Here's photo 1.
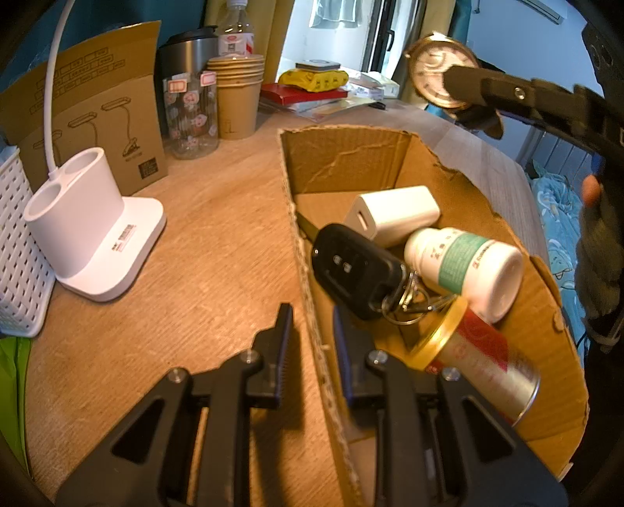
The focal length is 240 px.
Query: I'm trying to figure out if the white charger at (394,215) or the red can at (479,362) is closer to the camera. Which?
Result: The red can
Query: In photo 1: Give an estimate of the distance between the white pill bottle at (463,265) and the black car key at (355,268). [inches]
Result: 2.3 inches
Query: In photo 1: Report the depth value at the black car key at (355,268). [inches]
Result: 4.8 inches
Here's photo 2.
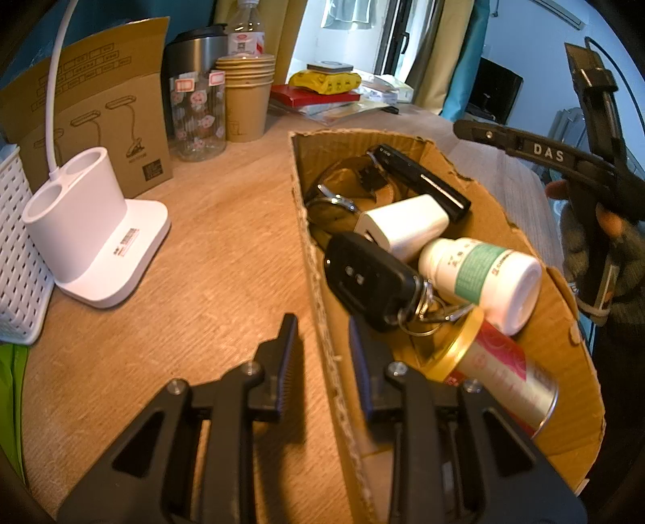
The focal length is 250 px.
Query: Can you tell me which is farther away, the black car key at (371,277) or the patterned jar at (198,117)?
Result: The patterned jar
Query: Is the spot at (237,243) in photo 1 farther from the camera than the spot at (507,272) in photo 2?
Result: Yes
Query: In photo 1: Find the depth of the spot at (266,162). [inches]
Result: 10.0 inches
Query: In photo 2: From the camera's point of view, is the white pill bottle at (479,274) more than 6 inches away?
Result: No
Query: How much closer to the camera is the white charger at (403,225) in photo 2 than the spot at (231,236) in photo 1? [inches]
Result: 1.7 inches
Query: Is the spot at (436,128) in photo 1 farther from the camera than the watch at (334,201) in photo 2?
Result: Yes
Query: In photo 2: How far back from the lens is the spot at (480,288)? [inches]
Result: 4.0 inches
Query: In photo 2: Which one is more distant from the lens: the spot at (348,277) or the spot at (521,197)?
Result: The spot at (521,197)
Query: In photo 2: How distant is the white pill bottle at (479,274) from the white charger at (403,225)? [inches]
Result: 2.0 inches
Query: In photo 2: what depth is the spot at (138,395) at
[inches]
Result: 3.6 inches
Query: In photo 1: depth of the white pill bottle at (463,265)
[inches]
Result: 4.0 inches
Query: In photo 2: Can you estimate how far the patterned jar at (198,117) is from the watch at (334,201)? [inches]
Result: 7.4 inches
